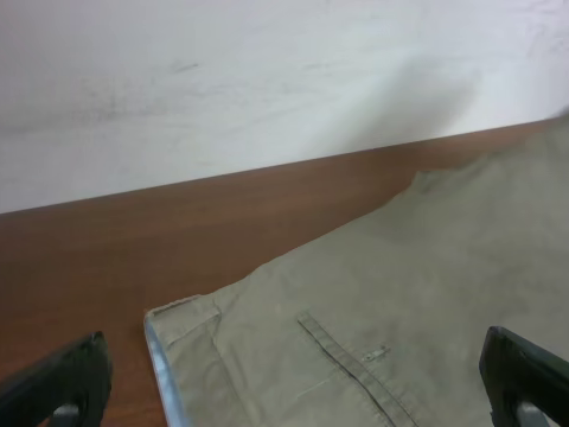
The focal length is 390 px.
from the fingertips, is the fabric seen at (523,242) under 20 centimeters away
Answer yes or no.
No

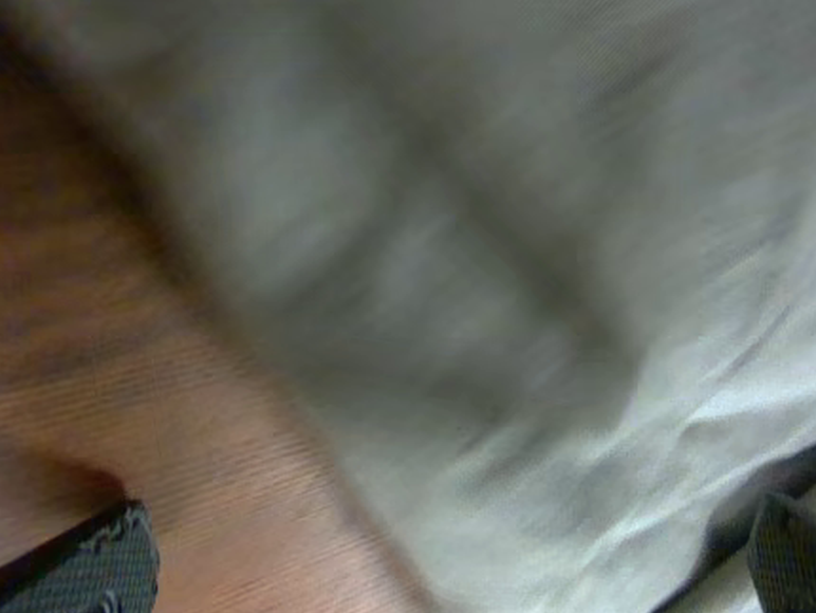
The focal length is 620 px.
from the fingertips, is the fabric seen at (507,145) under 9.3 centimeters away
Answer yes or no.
Yes

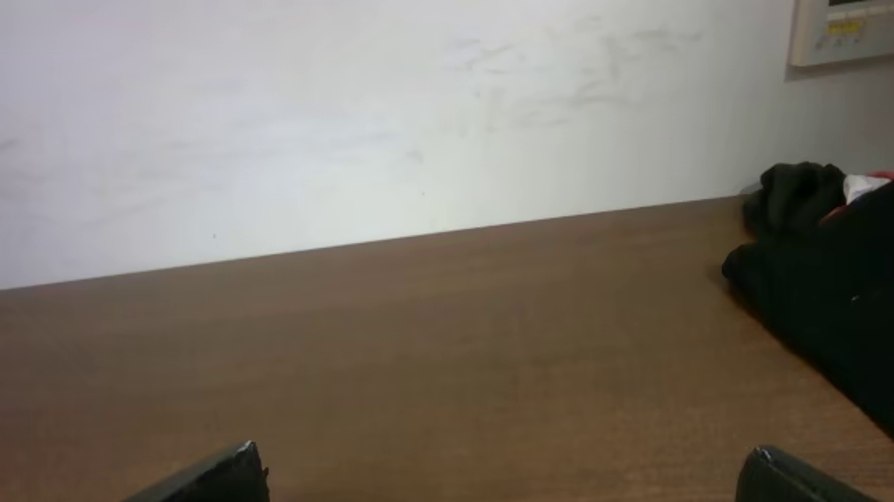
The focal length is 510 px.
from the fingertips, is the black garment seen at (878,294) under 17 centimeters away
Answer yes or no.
No

